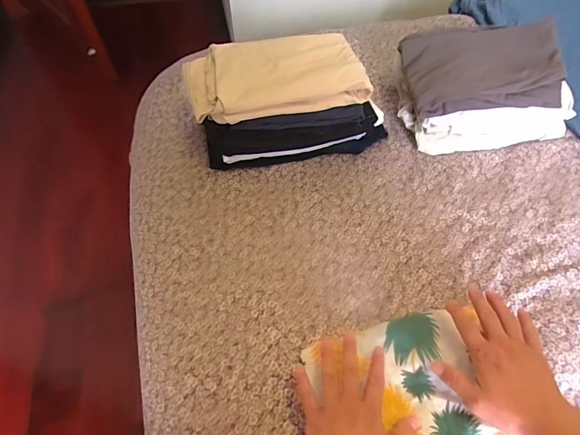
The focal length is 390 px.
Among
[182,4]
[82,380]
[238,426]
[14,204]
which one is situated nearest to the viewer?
[238,426]

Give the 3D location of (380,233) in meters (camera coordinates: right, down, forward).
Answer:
(0.140, 0.025, 0.584)

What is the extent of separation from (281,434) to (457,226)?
0.387 metres

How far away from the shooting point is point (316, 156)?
2.297ft

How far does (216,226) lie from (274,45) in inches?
12.77

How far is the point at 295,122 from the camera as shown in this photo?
2.017 ft

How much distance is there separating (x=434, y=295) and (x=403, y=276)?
0.049m

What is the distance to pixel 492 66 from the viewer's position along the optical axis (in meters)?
0.626

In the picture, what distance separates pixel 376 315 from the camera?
0.521m

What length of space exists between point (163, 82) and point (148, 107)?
0.229ft

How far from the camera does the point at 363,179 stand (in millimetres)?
646

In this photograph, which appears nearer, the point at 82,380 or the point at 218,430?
the point at 218,430

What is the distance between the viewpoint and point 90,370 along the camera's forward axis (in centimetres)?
109.2

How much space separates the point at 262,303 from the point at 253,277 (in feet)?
0.135

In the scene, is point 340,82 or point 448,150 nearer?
point 340,82

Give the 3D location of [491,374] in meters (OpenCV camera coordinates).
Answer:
(0.213, 0.166, 0.395)

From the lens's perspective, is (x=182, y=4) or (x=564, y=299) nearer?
(x=564, y=299)

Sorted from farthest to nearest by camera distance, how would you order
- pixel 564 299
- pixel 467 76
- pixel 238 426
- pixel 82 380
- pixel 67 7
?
pixel 67 7
pixel 82 380
pixel 467 76
pixel 564 299
pixel 238 426

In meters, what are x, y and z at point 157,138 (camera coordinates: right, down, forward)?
(-0.240, -0.144, 0.722)

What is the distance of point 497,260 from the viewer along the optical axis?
1.807 ft

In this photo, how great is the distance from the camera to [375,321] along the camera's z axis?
51.6cm

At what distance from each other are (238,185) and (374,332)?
320mm

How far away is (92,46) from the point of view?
148.0 centimetres
